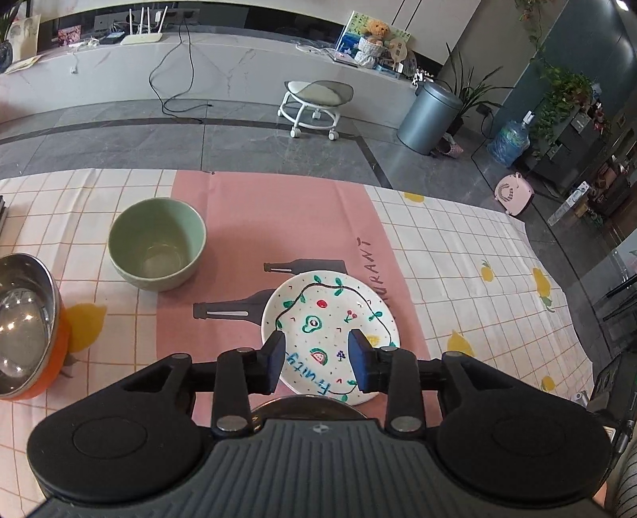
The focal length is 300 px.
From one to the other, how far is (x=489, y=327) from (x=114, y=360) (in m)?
0.469

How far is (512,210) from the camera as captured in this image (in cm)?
150.7

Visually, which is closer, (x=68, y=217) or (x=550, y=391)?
(x=68, y=217)

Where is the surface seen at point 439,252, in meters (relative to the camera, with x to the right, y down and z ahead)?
(0.188, -0.022, 0.437)

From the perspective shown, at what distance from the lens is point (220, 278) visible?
293 millimetres

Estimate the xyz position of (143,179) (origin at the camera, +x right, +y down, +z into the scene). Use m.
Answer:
(-0.234, -0.115, 0.336)

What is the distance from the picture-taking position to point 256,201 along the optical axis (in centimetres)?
37.3

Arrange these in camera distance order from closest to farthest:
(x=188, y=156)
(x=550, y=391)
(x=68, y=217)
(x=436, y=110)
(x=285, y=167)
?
(x=68, y=217), (x=550, y=391), (x=188, y=156), (x=285, y=167), (x=436, y=110)

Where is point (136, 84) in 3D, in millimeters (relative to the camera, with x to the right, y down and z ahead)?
(-859, -853, 1004)

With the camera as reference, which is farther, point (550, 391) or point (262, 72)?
point (262, 72)

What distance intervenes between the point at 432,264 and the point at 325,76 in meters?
1.279

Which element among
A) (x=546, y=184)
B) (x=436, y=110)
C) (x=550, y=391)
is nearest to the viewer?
(x=550, y=391)

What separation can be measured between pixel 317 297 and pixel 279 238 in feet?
0.290

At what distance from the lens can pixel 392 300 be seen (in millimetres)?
351

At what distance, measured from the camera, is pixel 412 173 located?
1.367 m

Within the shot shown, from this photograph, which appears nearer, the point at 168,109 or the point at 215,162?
the point at 215,162

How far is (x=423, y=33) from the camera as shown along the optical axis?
50.67 inches

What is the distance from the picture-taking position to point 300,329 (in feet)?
0.941

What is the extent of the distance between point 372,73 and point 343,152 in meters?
0.532

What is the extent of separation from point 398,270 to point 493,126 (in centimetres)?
240.2

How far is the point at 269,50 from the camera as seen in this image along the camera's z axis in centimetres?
108.9

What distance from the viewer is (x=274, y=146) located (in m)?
1.134

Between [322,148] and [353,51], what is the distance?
0.708m
